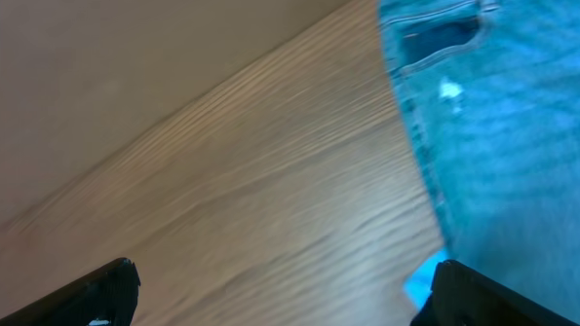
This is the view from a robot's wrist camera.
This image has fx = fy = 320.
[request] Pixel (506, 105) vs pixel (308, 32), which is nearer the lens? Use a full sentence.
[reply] Of pixel (506, 105) and pixel (308, 32), the camera is closer to pixel (506, 105).
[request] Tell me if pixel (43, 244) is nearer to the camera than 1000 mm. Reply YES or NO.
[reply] YES
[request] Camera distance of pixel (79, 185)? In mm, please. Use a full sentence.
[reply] The distance between the lens and pixel (79, 185) is 526 mm.
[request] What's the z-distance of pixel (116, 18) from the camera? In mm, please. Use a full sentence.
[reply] In camera coordinates, pixel (116, 18) has a depth of 314 mm.
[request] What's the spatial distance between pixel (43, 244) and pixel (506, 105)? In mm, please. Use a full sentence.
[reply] Pixel (43, 244) and pixel (506, 105) sit about 687 mm from each other.
